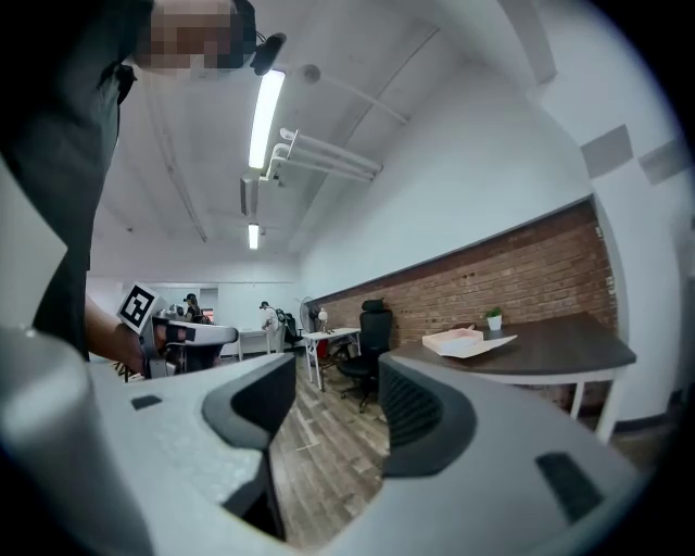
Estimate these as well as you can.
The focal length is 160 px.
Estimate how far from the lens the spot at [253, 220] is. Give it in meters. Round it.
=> 3.45
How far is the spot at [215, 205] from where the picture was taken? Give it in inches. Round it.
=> 115
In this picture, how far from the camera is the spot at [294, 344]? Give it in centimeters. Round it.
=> 416
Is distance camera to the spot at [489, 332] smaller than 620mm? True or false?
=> false
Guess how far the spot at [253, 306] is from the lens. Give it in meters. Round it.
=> 4.27
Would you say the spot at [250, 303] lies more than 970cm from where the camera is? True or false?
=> false
